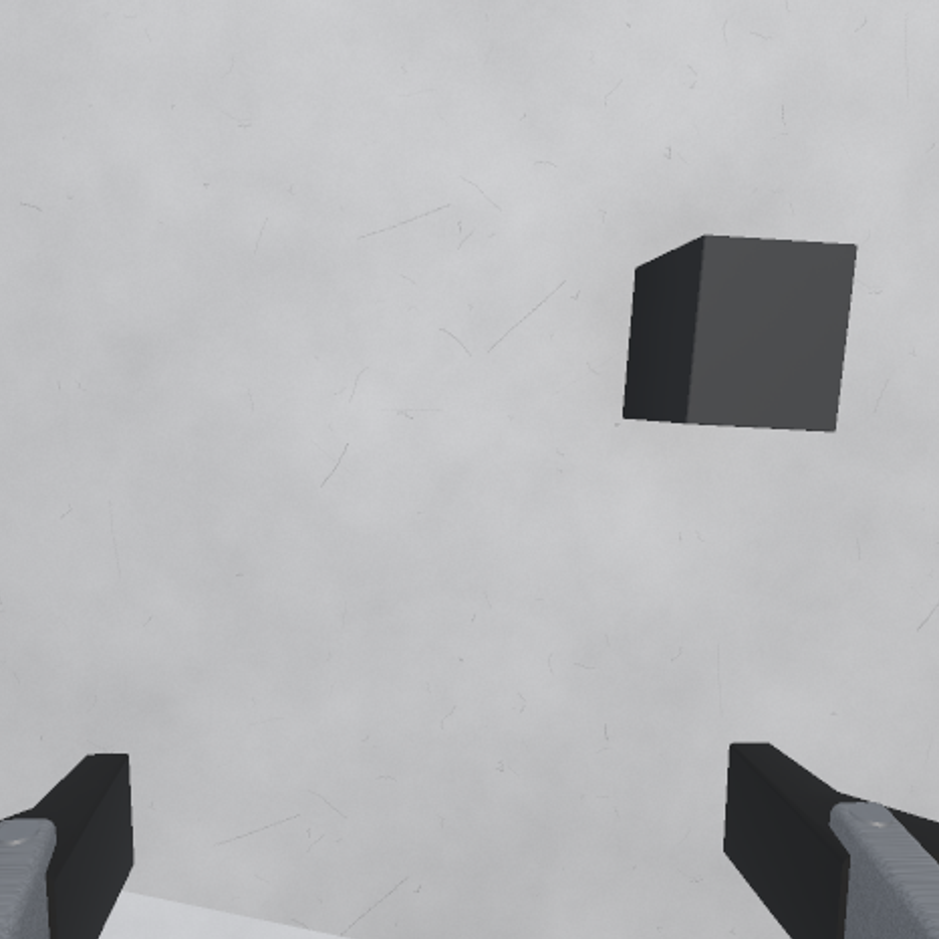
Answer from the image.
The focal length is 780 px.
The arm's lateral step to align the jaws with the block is 0.083 meters right.
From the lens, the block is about 0.193 meters away.
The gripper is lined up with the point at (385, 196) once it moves 0.003 meters left and 0.118 meters up.
